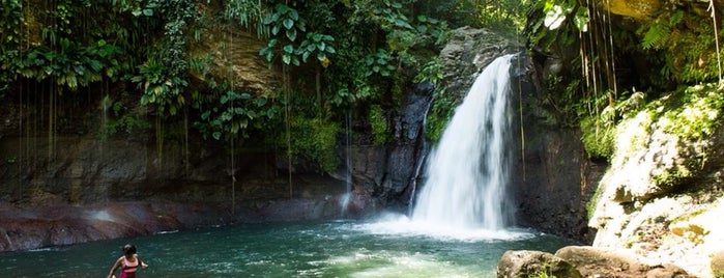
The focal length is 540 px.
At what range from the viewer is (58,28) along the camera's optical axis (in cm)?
1235

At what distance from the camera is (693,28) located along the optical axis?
25.7 feet

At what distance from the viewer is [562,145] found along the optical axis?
10.6m

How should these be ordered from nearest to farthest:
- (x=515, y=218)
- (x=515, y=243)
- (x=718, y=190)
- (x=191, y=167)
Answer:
(x=718, y=190) → (x=515, y=243) → (x=515, y=218) → (x=191, y=167)

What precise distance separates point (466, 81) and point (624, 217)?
24.8 feet

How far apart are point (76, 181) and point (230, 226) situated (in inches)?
152

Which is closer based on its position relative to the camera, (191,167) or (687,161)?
(687,161)

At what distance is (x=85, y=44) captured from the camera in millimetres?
12820

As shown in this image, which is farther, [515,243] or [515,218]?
[515,218]

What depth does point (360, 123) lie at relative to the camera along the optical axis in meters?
14.8

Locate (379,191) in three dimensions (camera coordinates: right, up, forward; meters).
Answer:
(0.47, -1.41, 14.57)

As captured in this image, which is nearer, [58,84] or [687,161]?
[687,161]

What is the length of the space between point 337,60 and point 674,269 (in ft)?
34.2

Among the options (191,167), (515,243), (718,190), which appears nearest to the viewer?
(718,190)

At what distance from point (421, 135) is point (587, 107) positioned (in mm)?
5026

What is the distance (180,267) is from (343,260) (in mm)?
2556

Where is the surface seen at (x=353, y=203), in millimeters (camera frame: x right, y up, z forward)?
(-227, -1771, 14789)

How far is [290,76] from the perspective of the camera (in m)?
14.5

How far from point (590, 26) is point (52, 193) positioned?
12.3m

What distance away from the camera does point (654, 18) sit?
7.98 metres

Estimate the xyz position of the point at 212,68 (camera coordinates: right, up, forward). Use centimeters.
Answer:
(-370, 173, 1341)

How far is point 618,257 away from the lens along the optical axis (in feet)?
18.7

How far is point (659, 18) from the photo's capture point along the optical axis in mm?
7867
